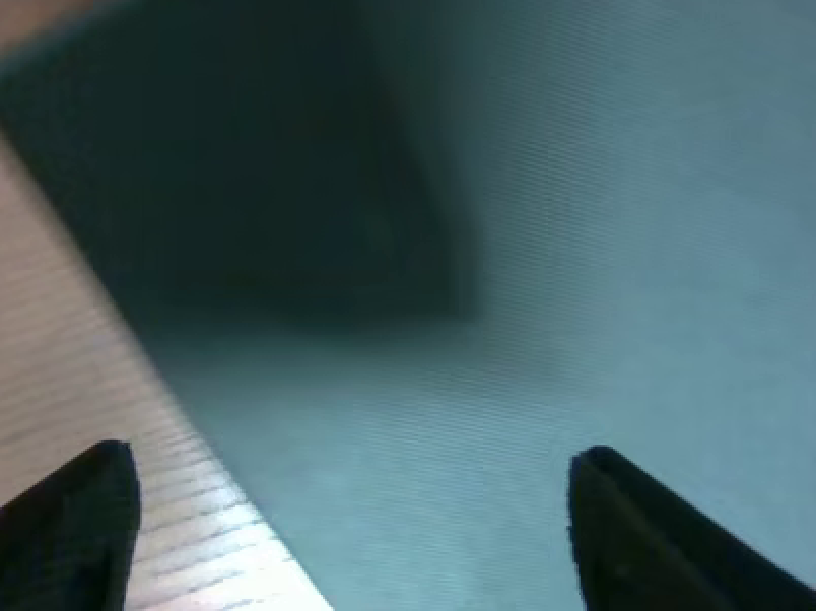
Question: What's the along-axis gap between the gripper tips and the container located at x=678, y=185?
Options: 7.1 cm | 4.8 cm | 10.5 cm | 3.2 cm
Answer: 4.8 cm

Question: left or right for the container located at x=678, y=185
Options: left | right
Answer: right

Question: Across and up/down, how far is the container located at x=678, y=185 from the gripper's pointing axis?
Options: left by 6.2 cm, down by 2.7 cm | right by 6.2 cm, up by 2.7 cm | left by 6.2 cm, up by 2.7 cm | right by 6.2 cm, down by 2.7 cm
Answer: right by 6.2 cm, up by 2.7 cm

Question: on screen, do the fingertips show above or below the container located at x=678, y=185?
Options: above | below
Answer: below

